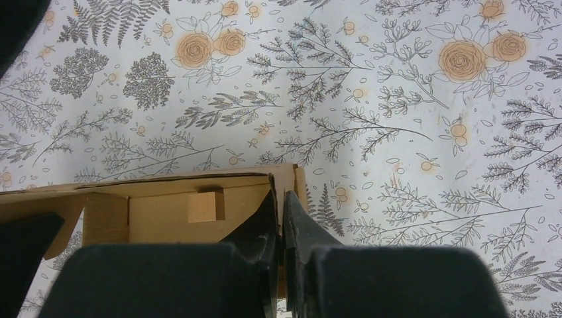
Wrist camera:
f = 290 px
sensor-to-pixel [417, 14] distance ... 27.0 cm.
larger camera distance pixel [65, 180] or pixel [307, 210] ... Pixel [65, 180].
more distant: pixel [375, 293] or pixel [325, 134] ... Pixel [325, 134].
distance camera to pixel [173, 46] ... 30.6 cm.
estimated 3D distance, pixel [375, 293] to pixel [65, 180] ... 36.9 cm.
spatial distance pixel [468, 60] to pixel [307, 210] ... 20.0 cm.
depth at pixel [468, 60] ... 25.8 cm.
